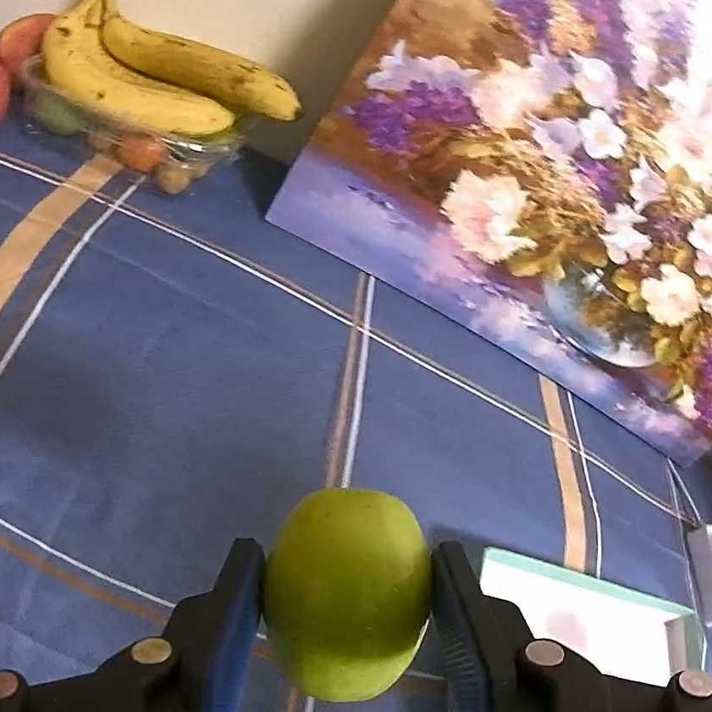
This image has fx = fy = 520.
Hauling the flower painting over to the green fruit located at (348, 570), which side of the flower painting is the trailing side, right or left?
right

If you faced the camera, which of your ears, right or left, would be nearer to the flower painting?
left

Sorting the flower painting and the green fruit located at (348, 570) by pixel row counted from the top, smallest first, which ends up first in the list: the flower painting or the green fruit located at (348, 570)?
the flower painting

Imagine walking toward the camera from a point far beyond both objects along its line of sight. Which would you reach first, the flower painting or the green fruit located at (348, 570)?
the flower painting

